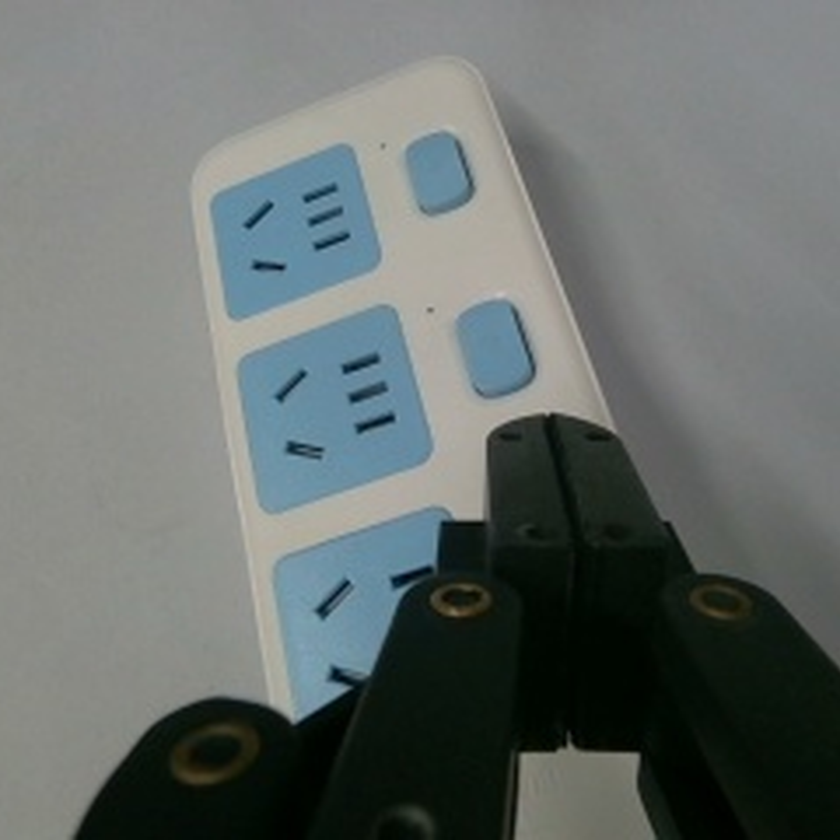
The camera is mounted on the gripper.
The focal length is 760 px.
[request] How wide does the blue rocker switch measure (inches)? Number only.
[reply] 0.5
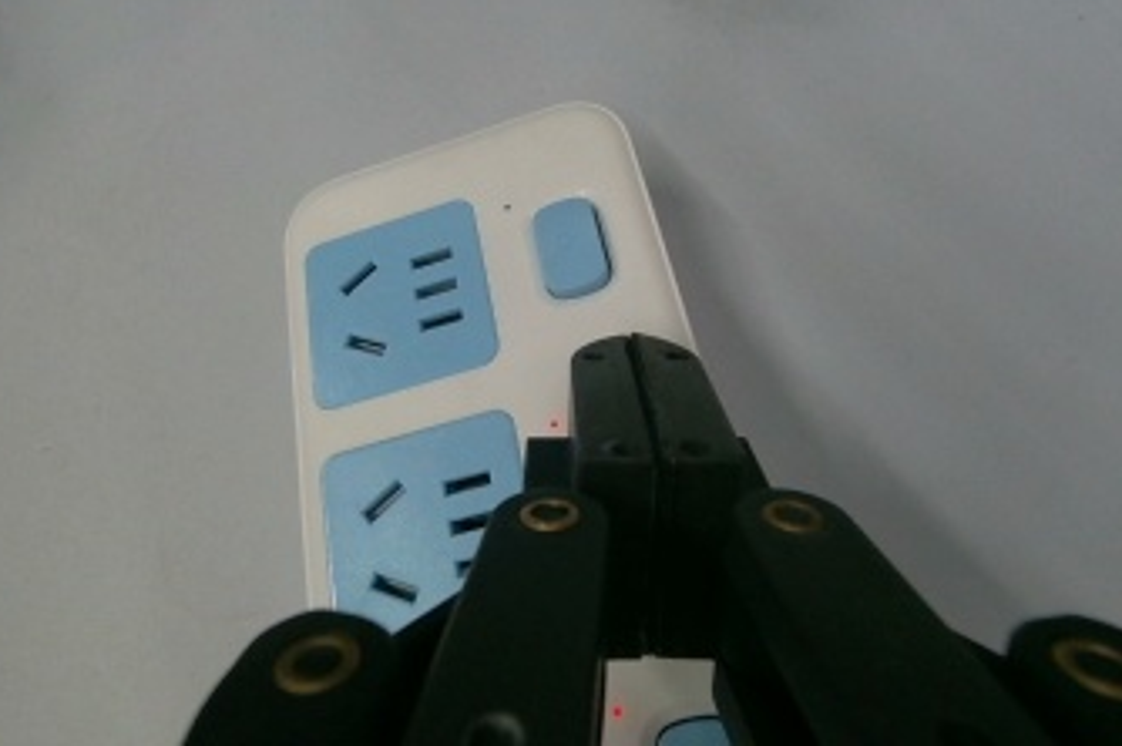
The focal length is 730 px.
[request] How wide does the blue switch button measure (inches)? Number only.
[reply] 0.5
